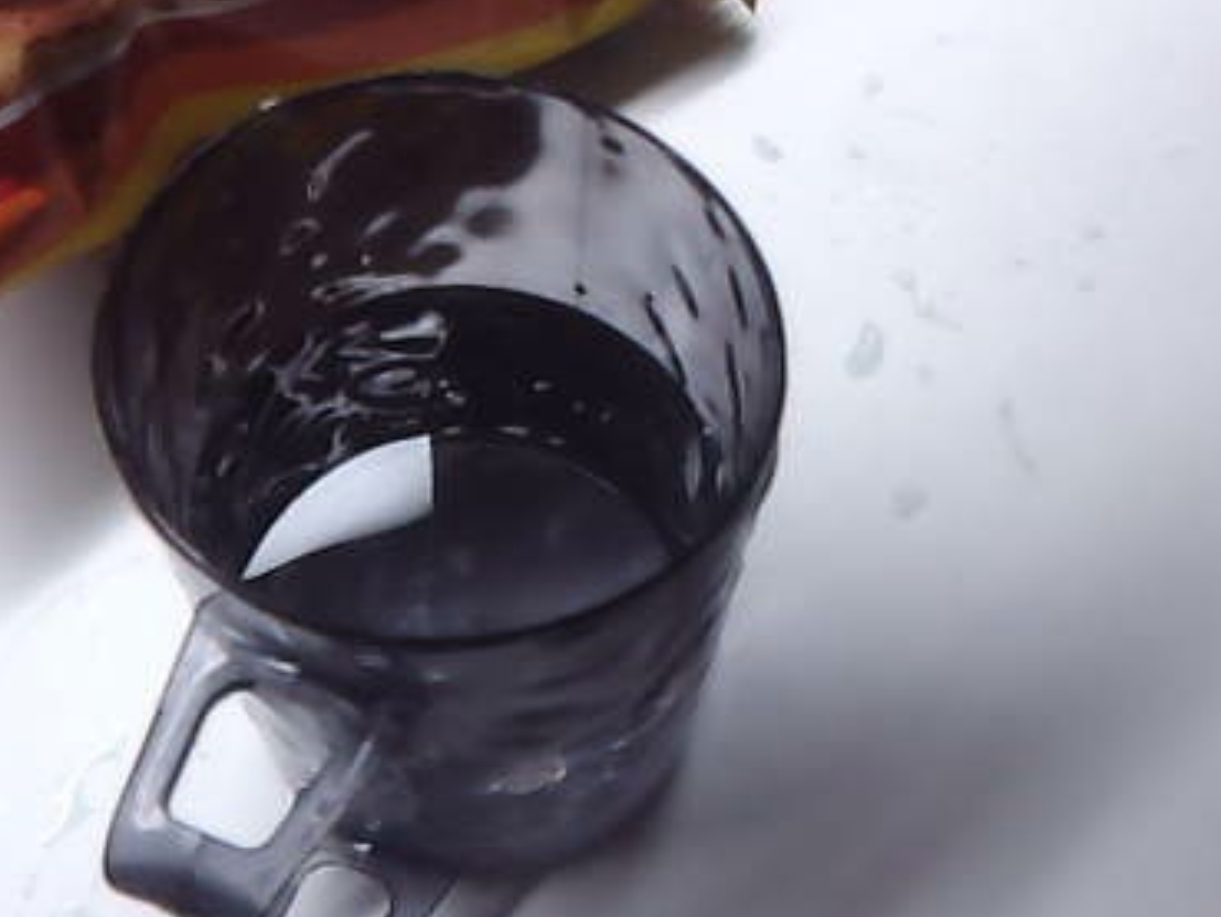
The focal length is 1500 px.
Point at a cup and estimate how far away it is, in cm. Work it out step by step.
Location: (441, 339)
Edge pixels: (440, 77), (440, 895)
Apparent span = 895 − 77 = 818 px
Physical span ≈ 11.9 cm
Distance = focal length × physical span ÷ apparent span = 1500 × 11.9 ÷ 818 = 21.8 cm
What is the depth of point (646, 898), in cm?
24.1
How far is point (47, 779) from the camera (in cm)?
23.9
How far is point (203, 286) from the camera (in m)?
0.180
